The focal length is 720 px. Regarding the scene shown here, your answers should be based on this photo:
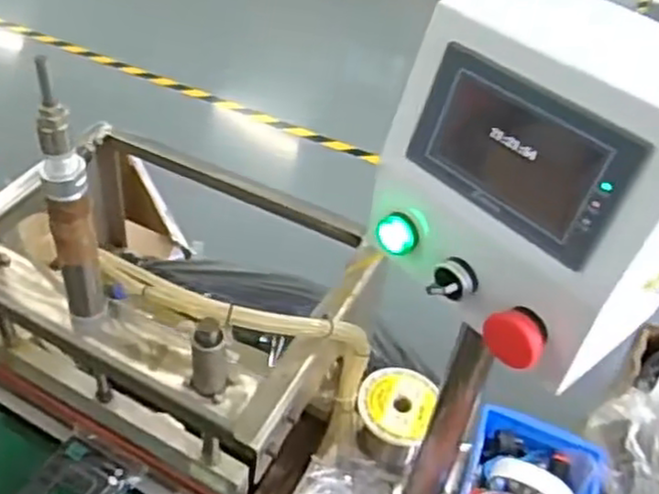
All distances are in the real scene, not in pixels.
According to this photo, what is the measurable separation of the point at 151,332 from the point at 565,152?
390mm

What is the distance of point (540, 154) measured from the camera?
44.0 cm

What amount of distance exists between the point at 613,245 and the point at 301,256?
1.645 meters

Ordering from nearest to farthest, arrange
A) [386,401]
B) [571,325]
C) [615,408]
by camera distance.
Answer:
[571,325], [386,401], [615,408]

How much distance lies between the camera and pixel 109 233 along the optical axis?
93.3cm

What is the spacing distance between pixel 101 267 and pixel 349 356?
27.5 centimetres

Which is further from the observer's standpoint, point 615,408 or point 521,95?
point 615,408

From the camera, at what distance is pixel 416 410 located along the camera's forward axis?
0.846 metres

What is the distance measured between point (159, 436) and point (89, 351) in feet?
0.443

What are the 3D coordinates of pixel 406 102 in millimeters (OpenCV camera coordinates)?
(51, -100, 495)

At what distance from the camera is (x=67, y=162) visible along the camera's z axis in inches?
19.99

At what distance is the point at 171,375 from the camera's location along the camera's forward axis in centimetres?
60.6

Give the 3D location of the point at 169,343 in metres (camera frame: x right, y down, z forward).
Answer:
(-0.145, 0.086, 0.640)

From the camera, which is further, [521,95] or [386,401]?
[386,401]

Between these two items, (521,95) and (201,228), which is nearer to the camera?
(521,95)

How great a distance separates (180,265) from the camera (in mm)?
1021

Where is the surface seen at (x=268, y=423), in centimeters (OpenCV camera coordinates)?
(-5.2, 14.3, 59.5)

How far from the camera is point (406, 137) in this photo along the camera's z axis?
1.643 ft

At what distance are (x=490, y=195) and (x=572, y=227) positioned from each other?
5.6cm

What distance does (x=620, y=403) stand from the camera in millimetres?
1074

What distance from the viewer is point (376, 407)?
0.831 metres

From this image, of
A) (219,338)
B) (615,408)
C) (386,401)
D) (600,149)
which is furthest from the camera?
(615,408)

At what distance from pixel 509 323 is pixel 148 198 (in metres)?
1.287
